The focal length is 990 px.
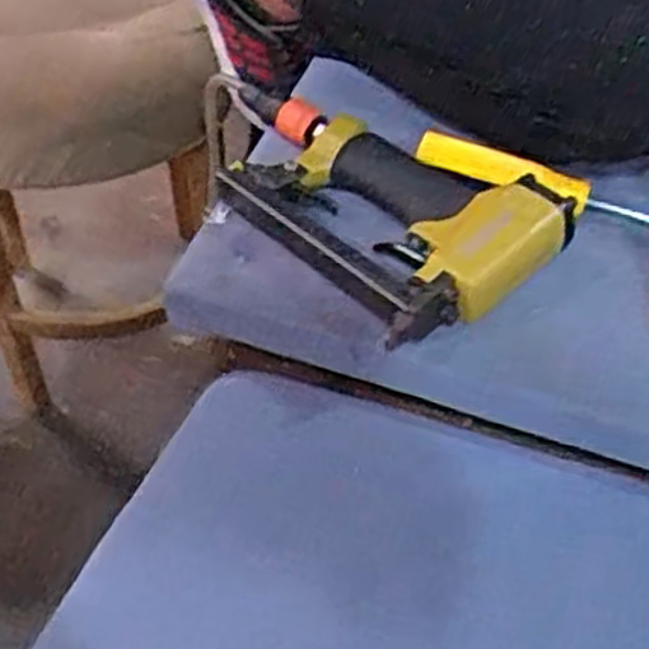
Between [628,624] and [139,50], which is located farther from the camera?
[139,50]

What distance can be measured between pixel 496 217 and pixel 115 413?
1.077 m

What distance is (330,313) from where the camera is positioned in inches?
24.10

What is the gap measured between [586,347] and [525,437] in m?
0.064

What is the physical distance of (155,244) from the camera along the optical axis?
1.839 meters

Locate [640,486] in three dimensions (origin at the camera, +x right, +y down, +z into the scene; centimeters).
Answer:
(17.9, 9.1, 56.8)

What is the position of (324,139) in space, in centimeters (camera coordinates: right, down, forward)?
(0.0, -12.3, 66.0)

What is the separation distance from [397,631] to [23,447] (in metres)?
1.131

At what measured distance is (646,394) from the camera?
56.6 cm

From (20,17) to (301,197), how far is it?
0.702 metres

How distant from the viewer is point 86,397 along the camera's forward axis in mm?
1568

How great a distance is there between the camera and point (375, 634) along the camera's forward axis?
20.83 inches

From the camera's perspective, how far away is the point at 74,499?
4.935 ft

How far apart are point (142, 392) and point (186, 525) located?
101.9 cm

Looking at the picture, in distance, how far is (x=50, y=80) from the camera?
3.634 feet

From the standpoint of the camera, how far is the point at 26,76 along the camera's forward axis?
3.686ft

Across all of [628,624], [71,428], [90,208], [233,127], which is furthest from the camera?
[90,208]

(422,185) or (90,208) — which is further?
(90,208)

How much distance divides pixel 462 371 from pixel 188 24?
64.7 centimetres

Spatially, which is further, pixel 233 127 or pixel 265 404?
pixel 233 127

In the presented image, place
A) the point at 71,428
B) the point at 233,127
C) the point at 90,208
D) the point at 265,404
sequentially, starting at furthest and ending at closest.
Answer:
the point at 90,208 > the point at 71,428 > the point at 233,127 > the point at 265,404

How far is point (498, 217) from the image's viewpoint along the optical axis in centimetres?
58.5

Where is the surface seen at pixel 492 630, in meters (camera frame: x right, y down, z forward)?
(0.088, 0.161, 0.529)
